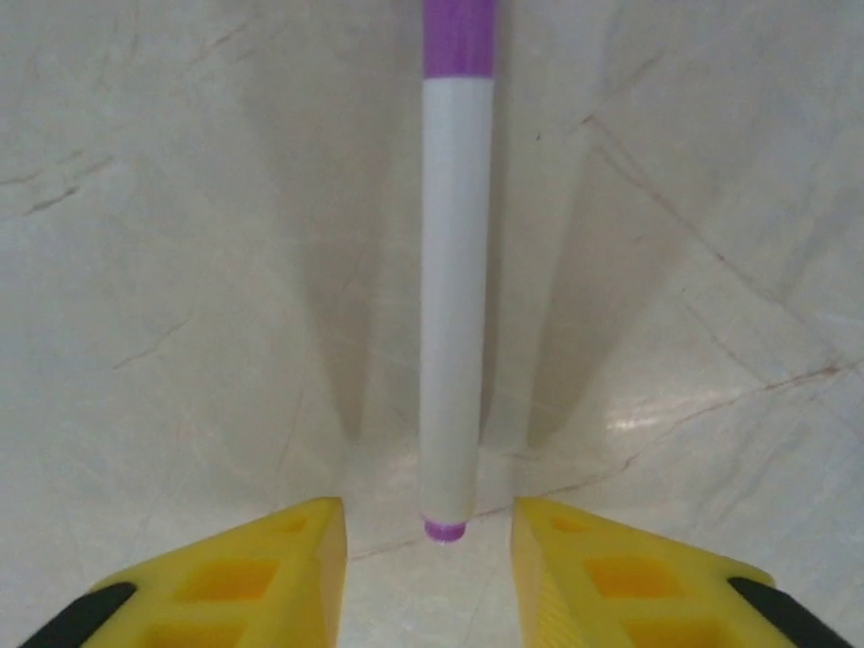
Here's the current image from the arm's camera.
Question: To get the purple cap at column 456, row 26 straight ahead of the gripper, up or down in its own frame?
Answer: Up.

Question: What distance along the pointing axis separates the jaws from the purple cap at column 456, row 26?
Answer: 0.6 cm forward.

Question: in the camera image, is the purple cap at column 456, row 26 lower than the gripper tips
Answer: No.

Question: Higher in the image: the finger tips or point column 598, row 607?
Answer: The finger tips.

